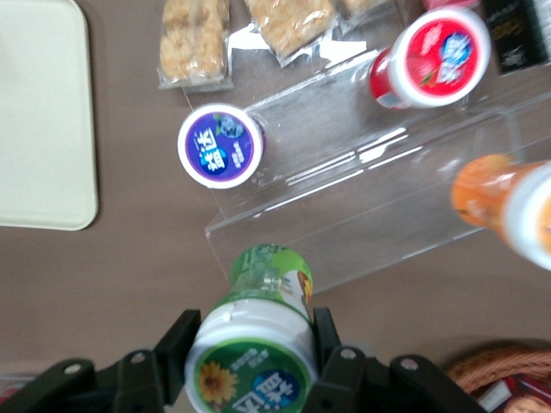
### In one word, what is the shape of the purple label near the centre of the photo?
Round

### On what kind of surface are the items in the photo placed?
They are on a plain brownish-grey surface.

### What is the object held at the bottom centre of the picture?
It is a white and green plastic container with a sunflower pictured on its lid.

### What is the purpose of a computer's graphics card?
A graphics card processes and produces the images shown on a computer's display.

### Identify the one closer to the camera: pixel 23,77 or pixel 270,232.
Pixel 270,232

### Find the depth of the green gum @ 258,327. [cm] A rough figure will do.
Approx. 12 centimetres

